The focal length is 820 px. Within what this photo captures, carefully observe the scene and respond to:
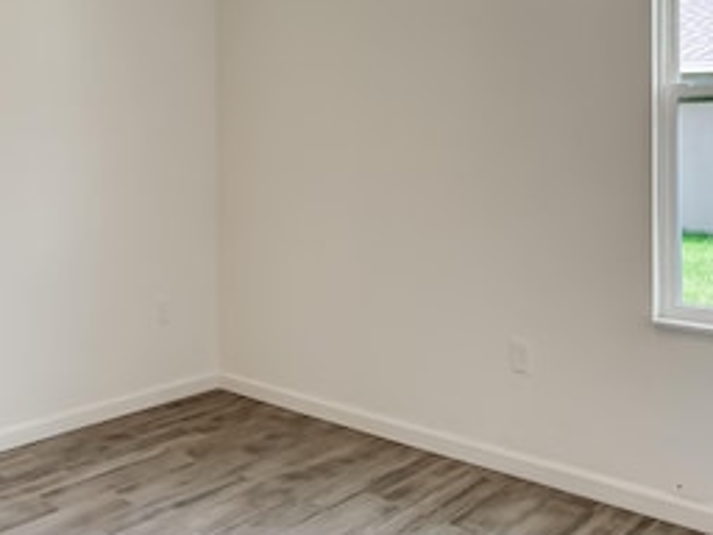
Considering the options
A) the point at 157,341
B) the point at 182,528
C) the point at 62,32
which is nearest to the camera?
the point at 182,528

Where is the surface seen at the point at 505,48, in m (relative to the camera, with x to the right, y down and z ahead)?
(0.56, -0.84, 3.15)

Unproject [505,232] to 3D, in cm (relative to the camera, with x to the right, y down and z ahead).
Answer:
(55, -15, 326)

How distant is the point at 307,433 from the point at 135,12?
2063 mm

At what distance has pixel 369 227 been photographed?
3663mm

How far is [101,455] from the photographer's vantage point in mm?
3345

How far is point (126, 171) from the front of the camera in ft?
12.1

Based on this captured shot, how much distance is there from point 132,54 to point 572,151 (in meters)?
1.98

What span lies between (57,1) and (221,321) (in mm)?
1833

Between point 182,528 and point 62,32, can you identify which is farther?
point 62,32

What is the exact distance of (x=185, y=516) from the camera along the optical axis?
2.88 meters

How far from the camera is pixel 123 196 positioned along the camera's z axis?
3708 mm

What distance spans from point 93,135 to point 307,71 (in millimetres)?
1032

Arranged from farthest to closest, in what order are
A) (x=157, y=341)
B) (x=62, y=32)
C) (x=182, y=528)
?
(x=157, y=341) > (x=62, y=32) > (x=182, y=528)

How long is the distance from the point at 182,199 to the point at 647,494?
231cm

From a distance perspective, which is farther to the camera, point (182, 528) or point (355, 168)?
point (355, 168)

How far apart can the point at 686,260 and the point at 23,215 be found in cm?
250

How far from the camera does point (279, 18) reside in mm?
3805

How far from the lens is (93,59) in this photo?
346 centimetres

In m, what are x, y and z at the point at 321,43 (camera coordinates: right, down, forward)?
(-0.16, -1.03, 3.68)

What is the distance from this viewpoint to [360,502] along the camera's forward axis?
121 inches

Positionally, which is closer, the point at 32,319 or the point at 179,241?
the point at 32,319

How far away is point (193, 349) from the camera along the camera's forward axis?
4173mm
